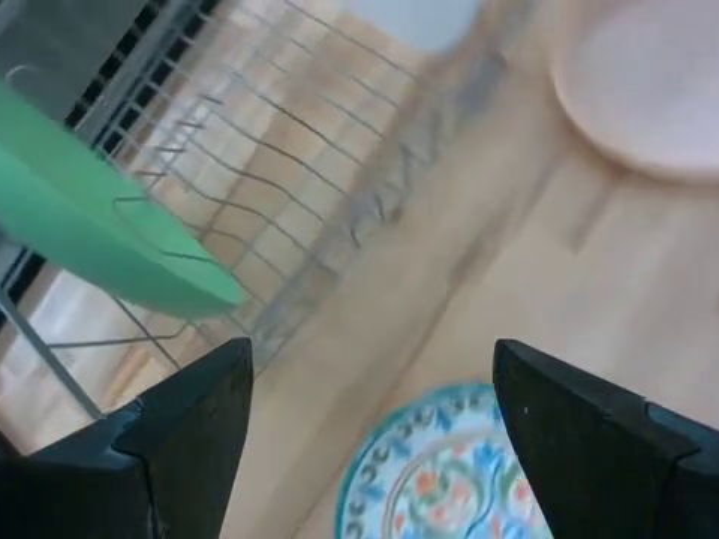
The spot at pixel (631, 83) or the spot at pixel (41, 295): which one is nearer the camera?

spot at pixel (631, 83)

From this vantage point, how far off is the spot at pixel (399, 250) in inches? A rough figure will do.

15

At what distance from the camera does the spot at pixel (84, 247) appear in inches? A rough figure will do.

8

